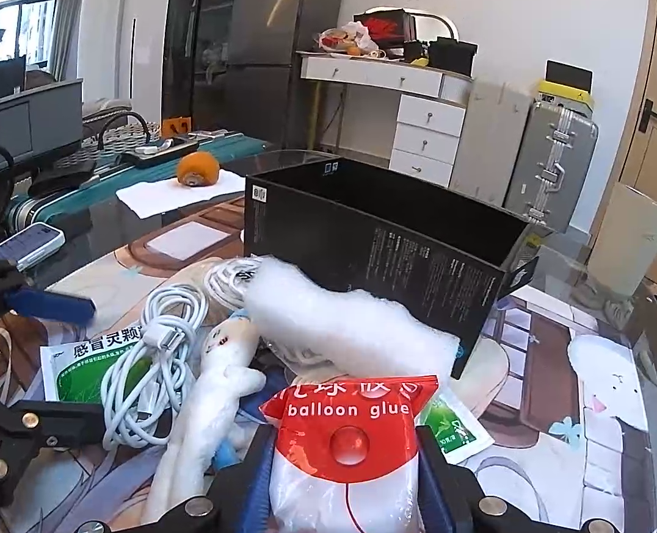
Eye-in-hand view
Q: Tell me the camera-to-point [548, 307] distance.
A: About 29.8 cm.
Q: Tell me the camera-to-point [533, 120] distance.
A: About 149.6 cm.
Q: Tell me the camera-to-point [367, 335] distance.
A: About 14.8 cm.
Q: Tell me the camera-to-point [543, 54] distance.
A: About 164.0 cm.
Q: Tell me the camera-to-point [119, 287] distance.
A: About 24.7 cm.
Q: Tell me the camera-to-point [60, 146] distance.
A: About 60.1 cm.
